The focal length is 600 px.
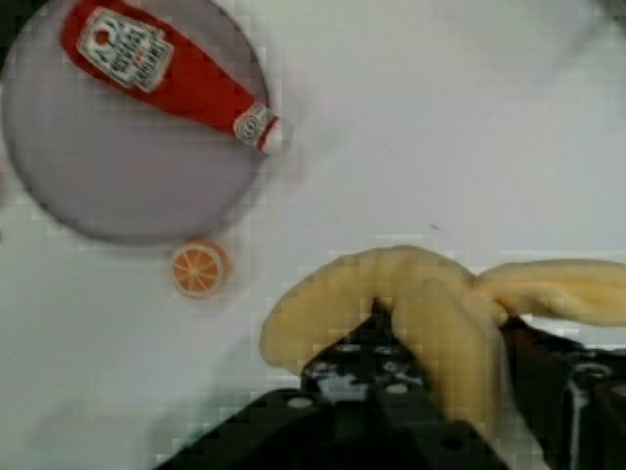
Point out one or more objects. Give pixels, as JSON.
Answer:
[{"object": "banana", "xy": [454, 308]}]

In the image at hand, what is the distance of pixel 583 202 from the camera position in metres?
0.55

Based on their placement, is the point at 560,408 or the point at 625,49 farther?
the point at 625,49

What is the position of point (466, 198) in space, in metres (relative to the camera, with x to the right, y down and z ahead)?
(0.143, -0.034, 0.557)

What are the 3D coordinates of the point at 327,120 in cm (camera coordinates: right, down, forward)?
(1.4, -10.7, 55.9)

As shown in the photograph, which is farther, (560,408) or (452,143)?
(452,143)

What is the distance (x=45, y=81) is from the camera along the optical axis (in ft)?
1.83

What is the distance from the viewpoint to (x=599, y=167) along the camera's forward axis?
55.3 centimetres

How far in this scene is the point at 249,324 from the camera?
0.57m

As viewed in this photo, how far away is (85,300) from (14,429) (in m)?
0.14

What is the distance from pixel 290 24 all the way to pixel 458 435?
1.712 ft

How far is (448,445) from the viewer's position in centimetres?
8.6

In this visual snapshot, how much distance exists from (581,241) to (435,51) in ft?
0.73

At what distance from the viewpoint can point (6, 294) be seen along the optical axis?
0.57 meters

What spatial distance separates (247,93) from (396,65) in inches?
5.50

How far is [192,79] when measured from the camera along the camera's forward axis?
52.8 cm

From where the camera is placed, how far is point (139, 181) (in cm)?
56.4
